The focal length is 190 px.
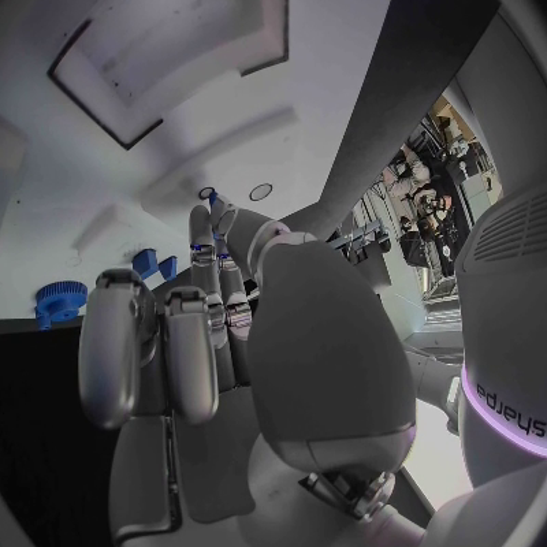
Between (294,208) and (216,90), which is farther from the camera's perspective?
(294,208)

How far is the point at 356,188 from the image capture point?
29.0cm

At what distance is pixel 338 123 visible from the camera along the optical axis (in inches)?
4.91

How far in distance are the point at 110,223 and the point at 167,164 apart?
0.055m

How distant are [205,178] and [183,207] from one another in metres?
0.029

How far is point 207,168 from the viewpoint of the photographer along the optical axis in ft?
0.340

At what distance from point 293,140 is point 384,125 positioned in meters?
0.120

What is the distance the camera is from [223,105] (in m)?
0.077

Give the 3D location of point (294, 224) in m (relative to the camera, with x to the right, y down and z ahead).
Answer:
(0.039, -0.071, 0.329)

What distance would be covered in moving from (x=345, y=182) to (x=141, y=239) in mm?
265

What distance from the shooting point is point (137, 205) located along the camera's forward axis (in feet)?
0.334

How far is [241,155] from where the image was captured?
107 millimetres

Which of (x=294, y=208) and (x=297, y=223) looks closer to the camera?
(x=294, y=208)

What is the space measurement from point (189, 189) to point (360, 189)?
299 millimetres

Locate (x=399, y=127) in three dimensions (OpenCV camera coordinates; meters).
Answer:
(0.149, -0.136, 0.161)

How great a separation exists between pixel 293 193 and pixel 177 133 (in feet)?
0.480

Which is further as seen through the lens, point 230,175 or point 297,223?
point 297,223

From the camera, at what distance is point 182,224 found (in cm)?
14.7

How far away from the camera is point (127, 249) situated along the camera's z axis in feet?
0.419

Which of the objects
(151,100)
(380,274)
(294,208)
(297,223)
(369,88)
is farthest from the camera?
(380,274)

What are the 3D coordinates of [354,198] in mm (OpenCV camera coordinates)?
(166, -122, 345)

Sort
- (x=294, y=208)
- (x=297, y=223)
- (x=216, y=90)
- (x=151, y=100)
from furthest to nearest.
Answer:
(x=297, y=223)
(x=294, y=208)
(x=216, y=90)
(x=151, y=100)

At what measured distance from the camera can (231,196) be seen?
146 millimetres
